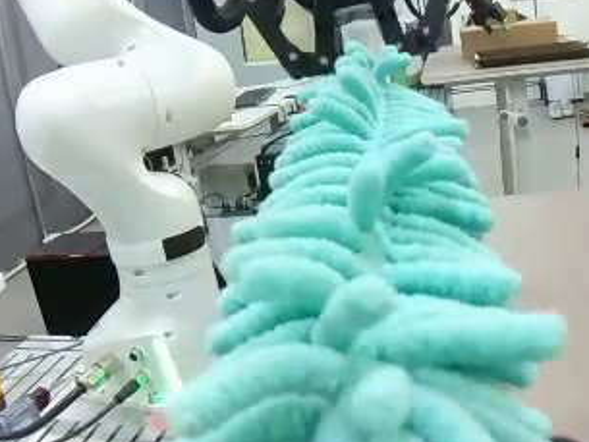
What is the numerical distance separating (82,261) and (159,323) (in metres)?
1.564

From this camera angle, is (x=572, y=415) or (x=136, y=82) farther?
(x=136, y=82)

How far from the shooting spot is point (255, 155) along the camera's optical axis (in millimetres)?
2492

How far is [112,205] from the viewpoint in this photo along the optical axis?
2.350 ft

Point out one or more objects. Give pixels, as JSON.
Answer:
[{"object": "fluffy mass", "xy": [367, 334]}]

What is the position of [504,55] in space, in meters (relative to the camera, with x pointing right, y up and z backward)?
(0.697, 0.548, -2.188)

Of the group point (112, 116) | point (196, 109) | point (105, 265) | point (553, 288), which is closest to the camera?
point (553, 288)

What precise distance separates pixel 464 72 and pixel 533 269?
5.293 ft

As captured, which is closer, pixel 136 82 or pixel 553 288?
pixel 553 288

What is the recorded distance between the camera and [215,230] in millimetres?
2381

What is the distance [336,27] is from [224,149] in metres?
2.237

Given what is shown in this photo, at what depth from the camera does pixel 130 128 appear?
2.290 ft

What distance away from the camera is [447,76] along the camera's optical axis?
210.9cm

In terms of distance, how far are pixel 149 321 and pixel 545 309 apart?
42.5cm

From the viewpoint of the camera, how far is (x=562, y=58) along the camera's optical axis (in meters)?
2.065

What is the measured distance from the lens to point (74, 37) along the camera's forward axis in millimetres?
709

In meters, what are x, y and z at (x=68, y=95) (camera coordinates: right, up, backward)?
(-0.223, 0.121, -0.653)

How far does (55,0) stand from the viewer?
69.6 cm
